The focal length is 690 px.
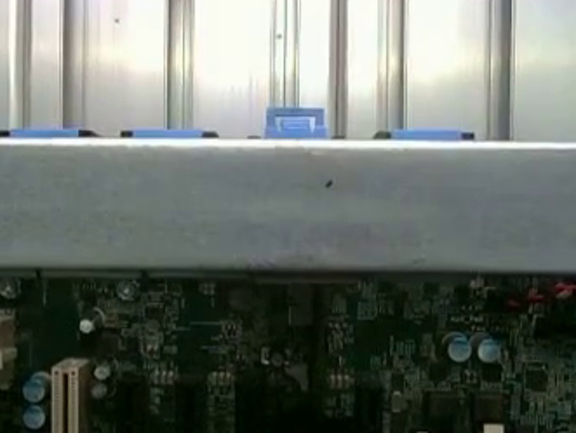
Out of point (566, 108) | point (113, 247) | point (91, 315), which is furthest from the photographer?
point (566, 108)

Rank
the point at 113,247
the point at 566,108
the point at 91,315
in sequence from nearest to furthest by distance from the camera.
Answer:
the point at 113,247, the point at 91,315, the point at 566,108

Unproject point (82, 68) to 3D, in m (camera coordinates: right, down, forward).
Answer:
(-0.079, -0.056, 0.261)

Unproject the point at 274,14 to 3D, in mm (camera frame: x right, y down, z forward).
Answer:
(-5, -77, 262)

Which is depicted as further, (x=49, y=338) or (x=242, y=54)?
(x=242, y=54)

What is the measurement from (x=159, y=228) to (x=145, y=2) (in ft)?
0.65

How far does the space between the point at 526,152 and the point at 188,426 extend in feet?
0.60

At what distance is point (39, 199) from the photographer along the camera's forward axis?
0.09 m

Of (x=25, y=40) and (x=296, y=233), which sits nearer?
(x=296, y=233)

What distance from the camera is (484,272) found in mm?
88

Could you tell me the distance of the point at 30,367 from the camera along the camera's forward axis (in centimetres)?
23.8

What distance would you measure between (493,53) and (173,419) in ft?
0.59

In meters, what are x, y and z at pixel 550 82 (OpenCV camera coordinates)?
(0.098, -0.050, 0.259)

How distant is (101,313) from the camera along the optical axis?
238 mm

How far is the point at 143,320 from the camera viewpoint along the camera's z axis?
0.24 meters

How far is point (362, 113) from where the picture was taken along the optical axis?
25.9cm

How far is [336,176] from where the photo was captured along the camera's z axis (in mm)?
87

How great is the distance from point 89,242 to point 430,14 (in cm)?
20.6

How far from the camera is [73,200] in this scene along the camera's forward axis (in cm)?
8.7

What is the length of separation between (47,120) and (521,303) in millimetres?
186

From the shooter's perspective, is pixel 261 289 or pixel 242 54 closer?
pixel 261 289

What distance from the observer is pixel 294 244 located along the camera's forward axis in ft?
0.29
